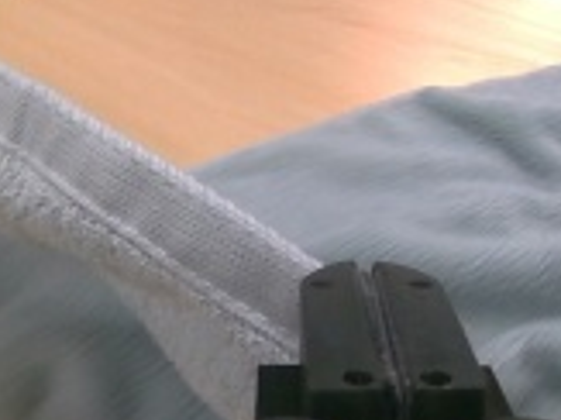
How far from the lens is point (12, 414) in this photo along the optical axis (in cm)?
27.8

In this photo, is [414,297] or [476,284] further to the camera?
[476,284]

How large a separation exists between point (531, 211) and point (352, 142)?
104mm

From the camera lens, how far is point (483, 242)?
1.021ft

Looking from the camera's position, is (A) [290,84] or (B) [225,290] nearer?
(B) [225,290]

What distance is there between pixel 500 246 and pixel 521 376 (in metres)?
0.065

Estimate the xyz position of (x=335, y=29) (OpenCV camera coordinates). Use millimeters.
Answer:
(36, -114, 488)

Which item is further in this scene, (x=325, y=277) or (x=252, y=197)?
(x=252, y=197)

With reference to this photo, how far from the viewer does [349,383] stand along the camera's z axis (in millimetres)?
84

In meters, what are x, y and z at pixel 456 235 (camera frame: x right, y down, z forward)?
(0.076, 0.011, 0.321)

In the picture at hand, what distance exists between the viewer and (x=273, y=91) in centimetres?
44.2

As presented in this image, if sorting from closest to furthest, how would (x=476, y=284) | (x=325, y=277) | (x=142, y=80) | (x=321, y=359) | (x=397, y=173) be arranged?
(x=321, y=359)
(x=325, y=277)
(x=476, y=284)
(x=397, y=173)
(x=142, y=80)

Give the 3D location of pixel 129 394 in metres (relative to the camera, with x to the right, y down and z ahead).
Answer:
(-0.057, 0.070, 0.278)

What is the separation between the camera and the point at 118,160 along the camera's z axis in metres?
0.143

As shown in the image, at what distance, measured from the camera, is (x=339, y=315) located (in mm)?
98

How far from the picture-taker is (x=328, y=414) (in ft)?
0.263

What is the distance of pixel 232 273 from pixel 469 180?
0.823 feet

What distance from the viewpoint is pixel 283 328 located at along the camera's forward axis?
12.2 cm

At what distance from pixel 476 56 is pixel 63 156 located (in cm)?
35.0

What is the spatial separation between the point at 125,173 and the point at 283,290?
3.9 centimetres

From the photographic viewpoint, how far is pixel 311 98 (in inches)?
17.02

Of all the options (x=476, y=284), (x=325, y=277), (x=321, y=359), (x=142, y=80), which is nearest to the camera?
(x=321, y=359)

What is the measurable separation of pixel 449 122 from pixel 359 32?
116 mm
